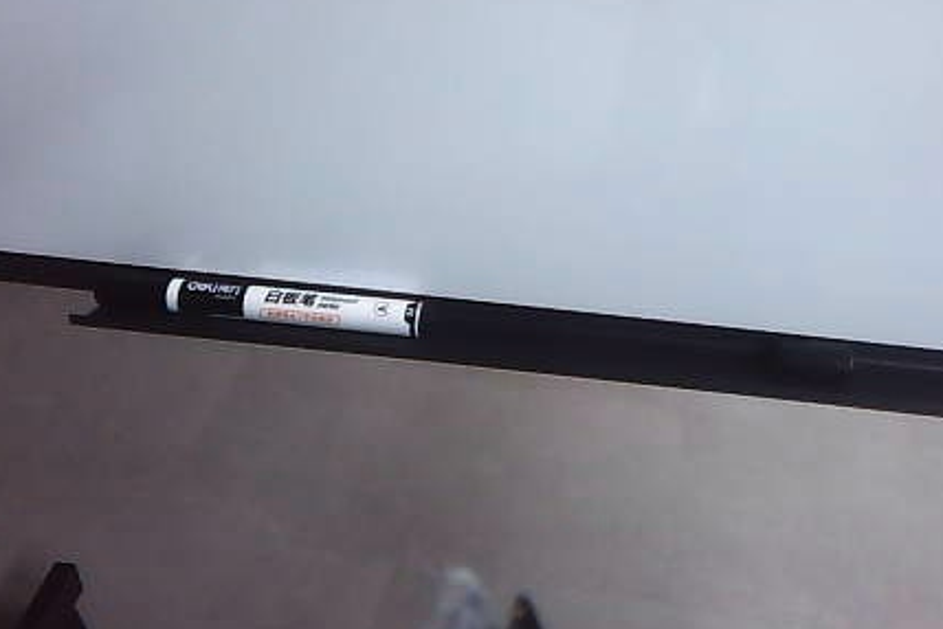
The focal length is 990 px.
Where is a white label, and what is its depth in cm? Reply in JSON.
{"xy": [348, 311], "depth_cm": 43.4}
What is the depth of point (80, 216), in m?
0.44
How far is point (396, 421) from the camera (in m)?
1.00
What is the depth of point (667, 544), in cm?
122.3
